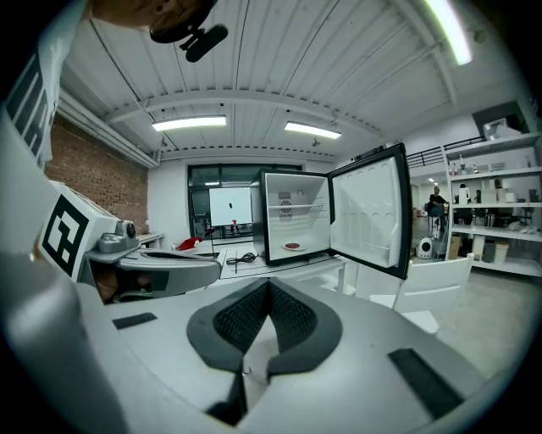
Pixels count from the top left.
Do you have the fridge door in sight?
Answer:
yes
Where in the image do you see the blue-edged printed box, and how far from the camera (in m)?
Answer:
This photo doesn't show any blue-edged printed box.
depth of the point at [247, 232]
Answer:
roughly 3.64 meters
